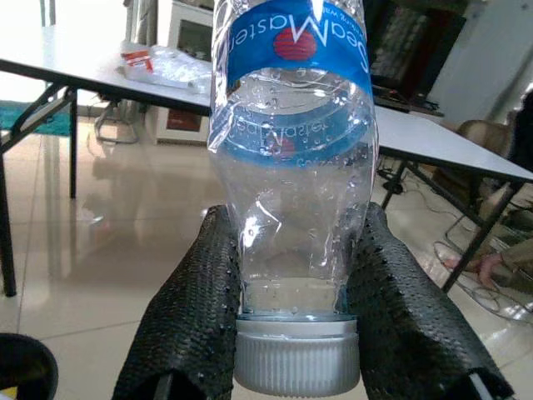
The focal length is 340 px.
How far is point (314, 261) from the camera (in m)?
0.077
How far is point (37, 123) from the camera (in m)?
0.929
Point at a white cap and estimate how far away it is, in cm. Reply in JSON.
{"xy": [284, 358], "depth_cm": 6.6}
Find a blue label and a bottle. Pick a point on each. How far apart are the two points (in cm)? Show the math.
Blue label: at (281, 33), depth: about 8.3 cm
Bottle: at (293, 139), depth: about 8.4 cm
Difference in the image plane: about 2.6 cm
Depth difference = 8.4 - 8.3 = 0.1 cm
Straight-line distance = sqrt(difference in the image plane^2 + depth difference^2) = sqrt(2.6^2 + 0.1^2) = 2.6 cm
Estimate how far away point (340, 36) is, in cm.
8.5
